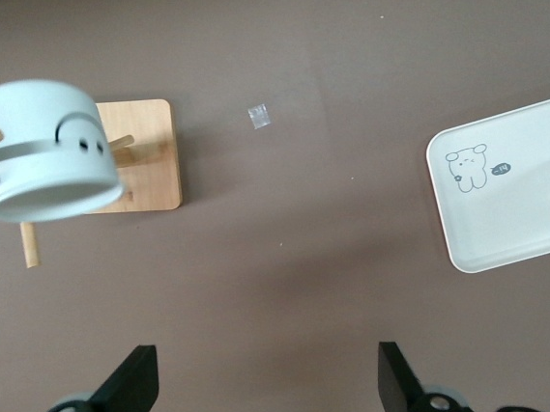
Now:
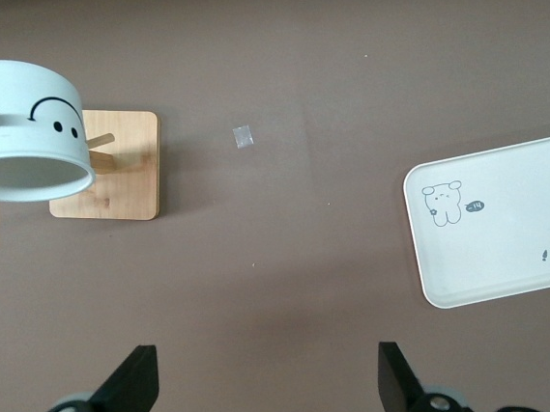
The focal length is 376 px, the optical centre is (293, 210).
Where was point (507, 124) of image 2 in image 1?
[535, 80]
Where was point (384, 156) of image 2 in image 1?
[405, 125]
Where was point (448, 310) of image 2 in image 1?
[476, 274]
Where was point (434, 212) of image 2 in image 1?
[459, 178]
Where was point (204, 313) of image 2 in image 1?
[237, 293]
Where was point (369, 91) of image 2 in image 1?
[387, 56]
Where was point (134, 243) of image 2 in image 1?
[162, 232]
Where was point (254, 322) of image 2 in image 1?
[286, 299]
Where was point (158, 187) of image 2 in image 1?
[178, 176]
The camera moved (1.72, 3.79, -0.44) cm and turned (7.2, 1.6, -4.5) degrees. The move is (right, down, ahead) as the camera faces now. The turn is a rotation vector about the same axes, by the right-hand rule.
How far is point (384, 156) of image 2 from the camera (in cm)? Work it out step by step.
In image 1: (405, 125)
Lens distortion: small
With the camera's turn undone = (405, 125) rotated by (-7.2, -1.6, 4.5) degrees = (396, 182)
Parallax in y = 182 - 156 = 26 px
Pixels from centre = 182 - 210 = -28 px
Depth = (focal length × move down - pixels from centre × move ahead) / parallax = (376 × 3.79 - (-28) × (-0.44)) / 26 = (1425.04 - 12.32) / 26 = 1412.72 / 26 = 54.3 cm
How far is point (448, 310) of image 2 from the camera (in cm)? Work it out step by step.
In image 1: (476, 274)
Lens distortion: small
With the camera's turn undone = (476, 274) rotated by (-7.2, -1.6, 4.5) degrees = (461, 337)
Parallax in y = 337 - 310 = 27 px
Pixels from centre = 337 - 210 = 127 px
Depth = (focal length × move down - pixels from centre × move ahead) / parallax = (376 × 3.79 - 127 × (-0.44)) / 27 = (1425.04 - (-55.88)) / 27 = 1480.92 / 27 = 54.8 cm
